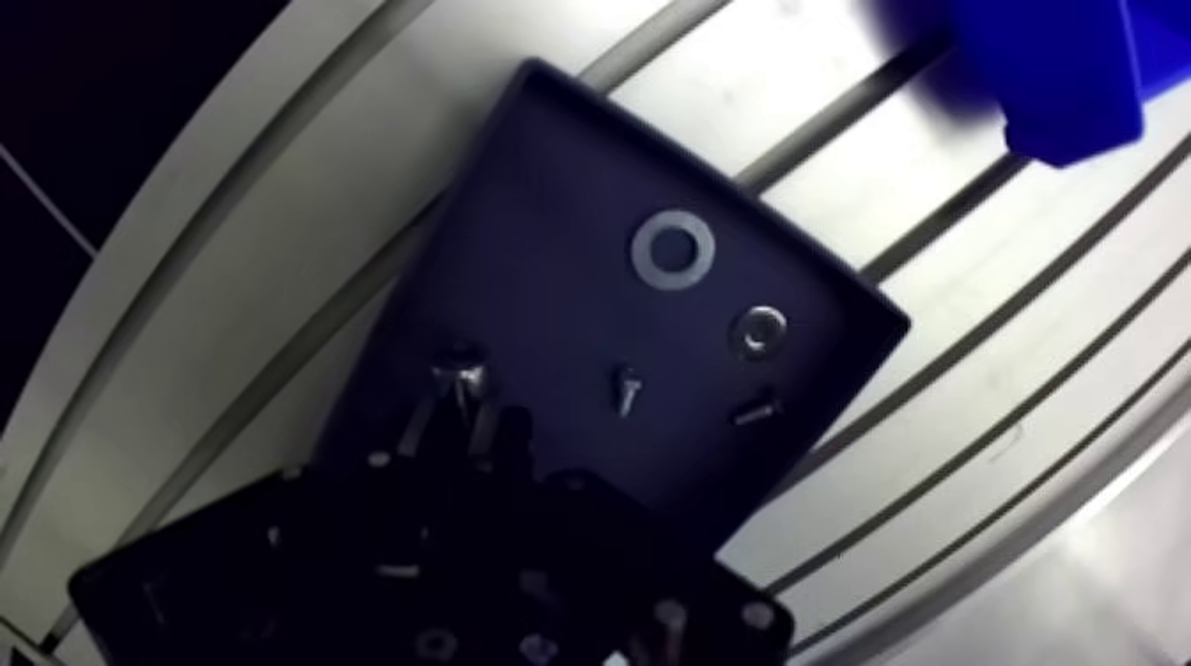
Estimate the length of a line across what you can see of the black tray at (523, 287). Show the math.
True span: about 12.5 cm
Edge pixels: (420, 256), (784, 472)
Apparent span = sqrt((784 - 420)^2 + (472 - 256)^2) = 423 px
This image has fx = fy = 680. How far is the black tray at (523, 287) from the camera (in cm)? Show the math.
Depth = focal length * true span / apparent span = 680 * 12.5 / 423 = 20.1 cm
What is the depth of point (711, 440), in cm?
21.9
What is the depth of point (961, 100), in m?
0.177
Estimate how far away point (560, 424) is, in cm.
21.1
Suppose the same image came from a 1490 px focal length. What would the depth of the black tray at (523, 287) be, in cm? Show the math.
Depth = focal length * true span / apparent span = 1490 * 12.5 / 423 = 44.0 cm
